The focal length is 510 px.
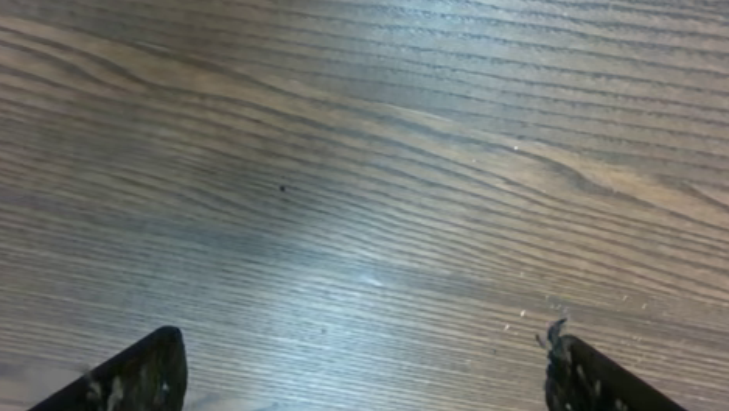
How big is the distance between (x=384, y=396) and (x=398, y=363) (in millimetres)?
22

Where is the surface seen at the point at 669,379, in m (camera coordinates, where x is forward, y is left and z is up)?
(0.281, -0.169, -0.096)

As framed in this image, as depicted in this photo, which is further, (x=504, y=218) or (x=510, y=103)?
(x=504, y=218)

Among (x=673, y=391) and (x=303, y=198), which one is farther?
(x=673, y=391)

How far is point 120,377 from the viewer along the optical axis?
7.6cm

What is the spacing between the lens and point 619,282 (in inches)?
9.96

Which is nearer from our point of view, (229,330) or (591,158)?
(591,158)

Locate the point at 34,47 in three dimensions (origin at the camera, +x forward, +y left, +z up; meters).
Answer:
(0.192, 0.127, 0.061)

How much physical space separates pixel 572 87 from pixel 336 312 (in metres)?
0.149

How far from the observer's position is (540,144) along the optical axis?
0.726 feet

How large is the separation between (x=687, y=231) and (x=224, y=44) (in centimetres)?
23.2

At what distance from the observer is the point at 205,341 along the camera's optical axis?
0.249 m

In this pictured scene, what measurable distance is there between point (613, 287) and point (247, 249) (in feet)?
0.593

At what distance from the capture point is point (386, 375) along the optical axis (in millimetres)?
265

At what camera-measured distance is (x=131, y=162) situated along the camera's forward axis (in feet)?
0.696

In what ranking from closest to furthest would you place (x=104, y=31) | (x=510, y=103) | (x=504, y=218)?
1. (x=104, y=31)
2. (x=510, y=103)
3. (x=504, y=218)

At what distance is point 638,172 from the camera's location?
230 mm

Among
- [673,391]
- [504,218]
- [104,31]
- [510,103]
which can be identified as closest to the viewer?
[104,31]

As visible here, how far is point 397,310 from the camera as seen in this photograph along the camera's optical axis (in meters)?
0.250

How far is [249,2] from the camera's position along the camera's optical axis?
0.191m

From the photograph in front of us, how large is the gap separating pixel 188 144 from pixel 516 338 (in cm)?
18.5

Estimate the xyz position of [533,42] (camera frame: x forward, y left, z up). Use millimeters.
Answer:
(204, -70, 67)

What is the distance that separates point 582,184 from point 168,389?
0.649 ft
